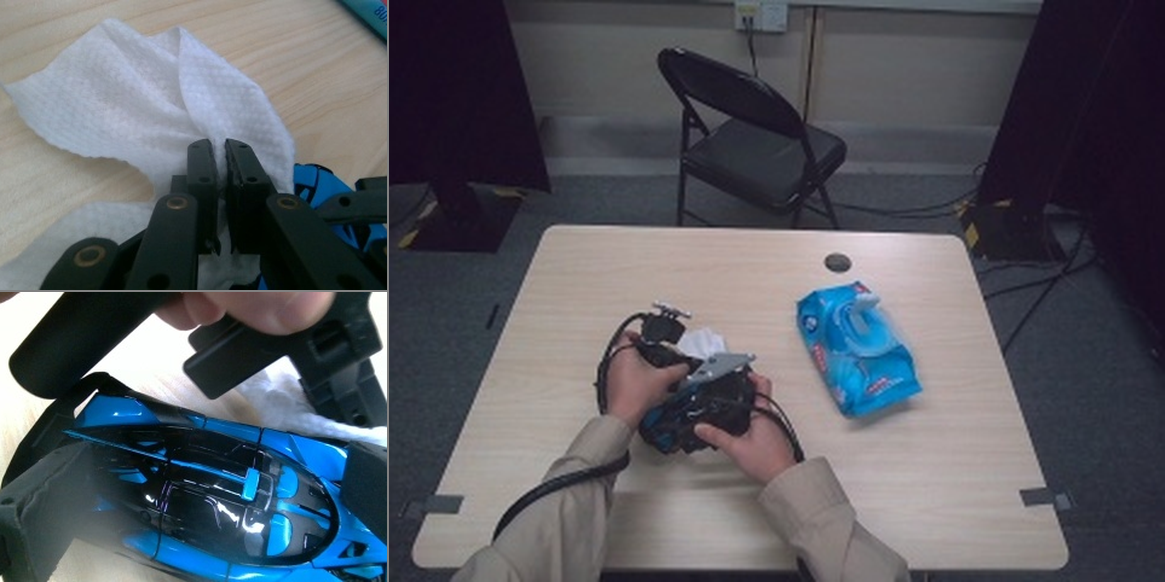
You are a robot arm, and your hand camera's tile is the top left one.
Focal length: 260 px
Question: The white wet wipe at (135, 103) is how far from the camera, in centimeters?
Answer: 9.6

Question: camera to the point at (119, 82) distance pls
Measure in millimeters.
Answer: 96

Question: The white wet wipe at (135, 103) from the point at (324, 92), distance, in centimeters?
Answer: 11.7

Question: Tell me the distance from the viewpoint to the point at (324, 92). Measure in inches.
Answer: 6.1

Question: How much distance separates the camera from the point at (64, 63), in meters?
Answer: 0.095

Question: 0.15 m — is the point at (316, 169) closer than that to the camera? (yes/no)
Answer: Yes.

